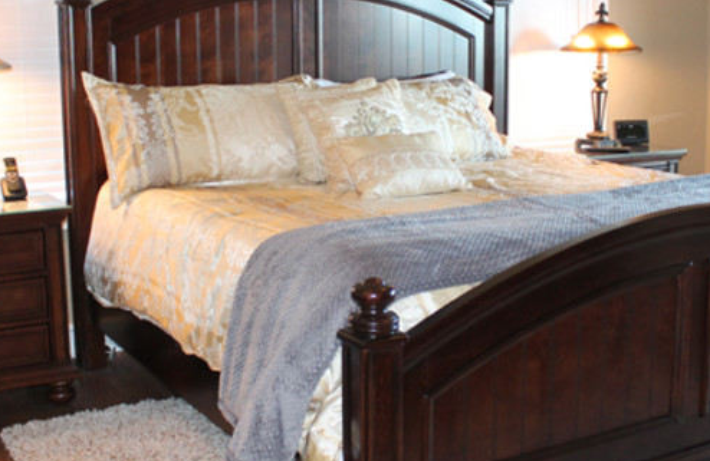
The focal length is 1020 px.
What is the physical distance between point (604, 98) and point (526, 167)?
1242mm

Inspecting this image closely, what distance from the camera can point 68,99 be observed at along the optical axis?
357 cm

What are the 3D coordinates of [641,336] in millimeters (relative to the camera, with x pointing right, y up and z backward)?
(669, -248, -2377)

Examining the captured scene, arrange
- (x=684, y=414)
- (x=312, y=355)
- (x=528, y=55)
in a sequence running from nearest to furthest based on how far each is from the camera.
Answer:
1. (x=312, y=355)
2. (x=684, y=414)
3. (x=528, y=55)

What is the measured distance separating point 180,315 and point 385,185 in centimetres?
72

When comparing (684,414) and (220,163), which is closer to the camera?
(684,414)

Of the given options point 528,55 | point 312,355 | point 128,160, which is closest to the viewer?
point 312,355

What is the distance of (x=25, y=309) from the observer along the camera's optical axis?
10.8ft

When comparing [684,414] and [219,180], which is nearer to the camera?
[684,414]

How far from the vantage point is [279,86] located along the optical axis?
3.66m

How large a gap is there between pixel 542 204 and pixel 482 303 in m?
0.73

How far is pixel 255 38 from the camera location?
3839 mm

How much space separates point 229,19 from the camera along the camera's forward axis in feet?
12.4

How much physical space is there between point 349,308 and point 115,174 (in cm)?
149

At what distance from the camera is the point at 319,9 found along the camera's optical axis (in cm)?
394

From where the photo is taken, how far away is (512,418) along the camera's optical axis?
2.22 meters

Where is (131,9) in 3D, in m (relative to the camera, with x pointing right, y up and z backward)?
(-0.80, 0.79, -3.63)

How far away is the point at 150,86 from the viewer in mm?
3609

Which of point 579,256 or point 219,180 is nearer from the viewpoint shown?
point 579,256

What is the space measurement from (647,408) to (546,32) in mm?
2626

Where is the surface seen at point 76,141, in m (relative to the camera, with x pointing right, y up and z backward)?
(-0.98, 0.31, -3.58)

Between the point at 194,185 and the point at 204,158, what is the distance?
0.32ft

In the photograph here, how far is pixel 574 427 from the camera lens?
232cm
